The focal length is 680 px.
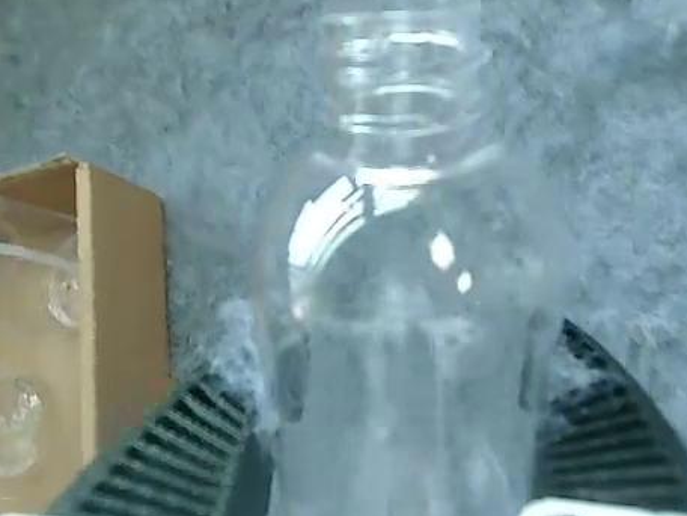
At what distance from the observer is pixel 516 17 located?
0.701 feet

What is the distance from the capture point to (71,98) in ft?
0.905

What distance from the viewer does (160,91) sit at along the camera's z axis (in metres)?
0.260

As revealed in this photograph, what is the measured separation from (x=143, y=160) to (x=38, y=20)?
0.300ft

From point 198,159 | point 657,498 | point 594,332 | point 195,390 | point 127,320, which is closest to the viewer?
point 657,498

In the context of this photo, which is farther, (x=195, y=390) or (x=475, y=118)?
(x=475, y=118)

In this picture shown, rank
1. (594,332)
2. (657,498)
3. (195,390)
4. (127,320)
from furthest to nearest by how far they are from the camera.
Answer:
1. (127,320)
2. (594,332)
3. (195,390)
4. (657,498)

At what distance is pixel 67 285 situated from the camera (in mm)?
256

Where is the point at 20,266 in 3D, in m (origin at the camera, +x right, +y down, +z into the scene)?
(-0.127, 0.003, 0.268)

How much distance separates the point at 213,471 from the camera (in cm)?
9.6

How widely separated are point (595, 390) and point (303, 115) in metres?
0.158

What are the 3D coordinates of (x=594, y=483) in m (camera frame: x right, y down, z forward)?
(0.032, 0.029, 0.088)

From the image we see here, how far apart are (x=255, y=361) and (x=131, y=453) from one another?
2.4 centimetres

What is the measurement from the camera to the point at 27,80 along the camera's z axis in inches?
11.27

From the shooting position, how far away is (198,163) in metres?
0.249

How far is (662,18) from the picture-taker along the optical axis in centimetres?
19.8

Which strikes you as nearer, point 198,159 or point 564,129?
point 564,129

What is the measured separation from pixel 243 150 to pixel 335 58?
46mm

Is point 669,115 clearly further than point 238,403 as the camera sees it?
Yes

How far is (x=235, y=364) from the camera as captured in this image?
0.112 meters

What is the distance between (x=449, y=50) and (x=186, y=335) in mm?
130

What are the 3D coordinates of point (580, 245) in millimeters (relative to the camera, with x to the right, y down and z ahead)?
(68, -4, 196)
